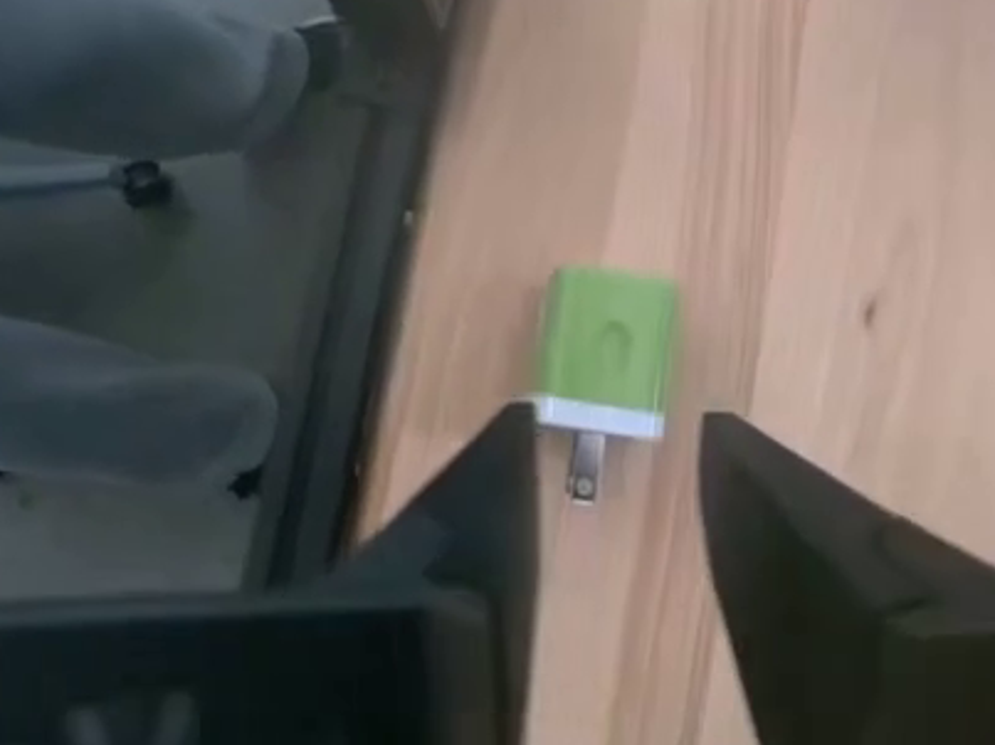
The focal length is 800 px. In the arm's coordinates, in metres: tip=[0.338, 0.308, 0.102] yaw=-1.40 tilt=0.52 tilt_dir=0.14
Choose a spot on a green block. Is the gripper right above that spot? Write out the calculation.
Green block: pixel (606, 353)
Where the gripper would land: (590, 456)
Gap right in the image ≈ 0.002 m
Gap up in the image ≈ 0.024 m
Image right, in the arm's axes = (cos(yaw), sin(yaw)) = (cos(-1.40), sin(-1.40)) = (0.170, -0.985)
Image up, in the arm's axes = (-sin(yaw), cos(yaw)) = (0.985, 0.170)
Move = gap right × image right + gap up × image up = 0.002 × (0.170, -0.985) + 0.024 × (0.985, 0.170) = (0.024, 0.002) m
Target = tip + move = (0.338, 0.308) + (0.024, 0.002) = (0.362, 0.310) m
Distance to move = √(0.024² + 0.002²) = 0.024 m
Lined up (within 0.02 m)? 0.024 ≥ 0.02, so no
